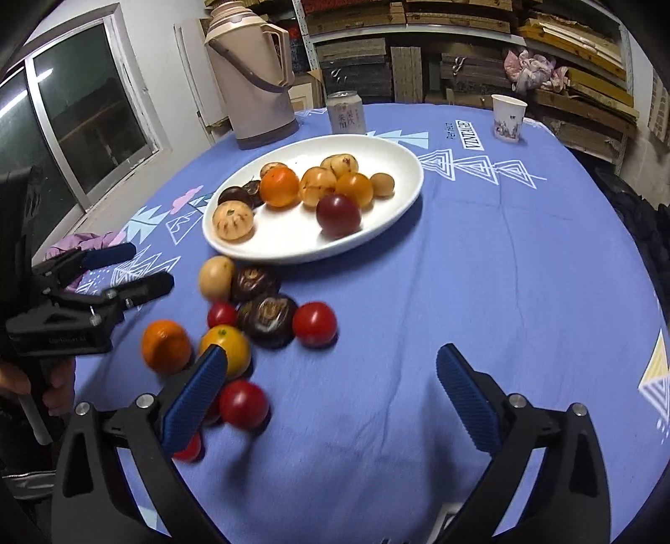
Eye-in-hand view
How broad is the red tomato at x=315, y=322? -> 2.9 cm.
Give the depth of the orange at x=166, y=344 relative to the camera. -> 16.1 cm.
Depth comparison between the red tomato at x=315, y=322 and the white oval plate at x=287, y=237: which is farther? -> The white oval plate.
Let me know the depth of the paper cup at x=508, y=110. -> 30.3 cm.
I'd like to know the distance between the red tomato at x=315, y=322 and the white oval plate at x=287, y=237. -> 11.9 cm.
